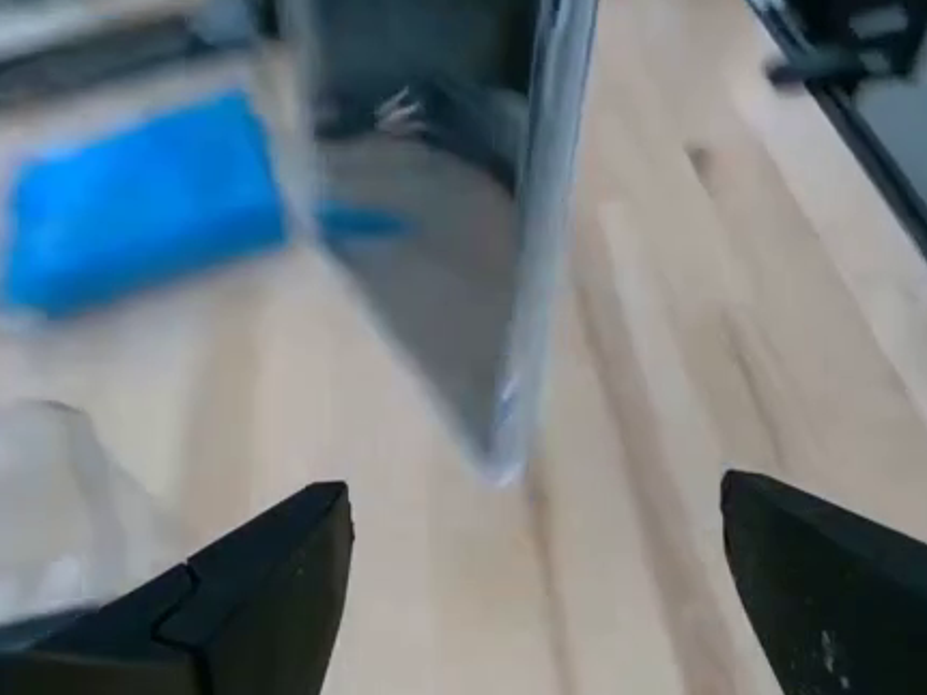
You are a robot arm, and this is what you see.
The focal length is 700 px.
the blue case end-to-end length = 0.20m
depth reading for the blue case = 0.49m
